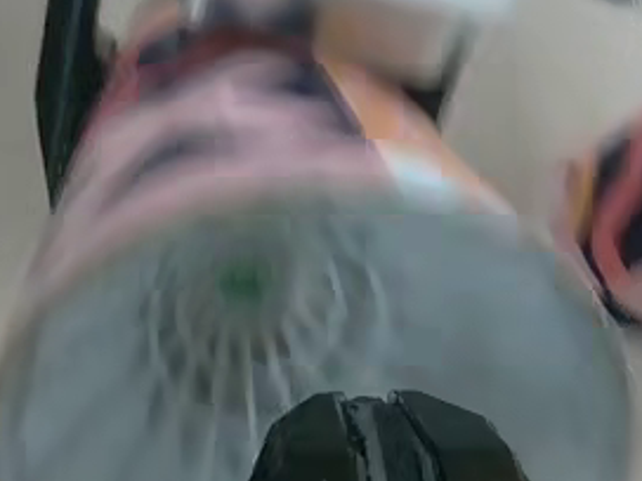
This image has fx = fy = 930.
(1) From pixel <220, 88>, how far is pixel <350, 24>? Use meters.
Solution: 0.022
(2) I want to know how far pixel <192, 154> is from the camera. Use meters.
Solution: 0.100
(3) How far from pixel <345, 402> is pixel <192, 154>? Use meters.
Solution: 0.031
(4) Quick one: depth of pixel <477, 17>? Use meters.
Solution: 0.122
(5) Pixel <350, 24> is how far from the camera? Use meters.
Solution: 0.126
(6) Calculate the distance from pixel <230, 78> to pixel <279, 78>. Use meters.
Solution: 0.006
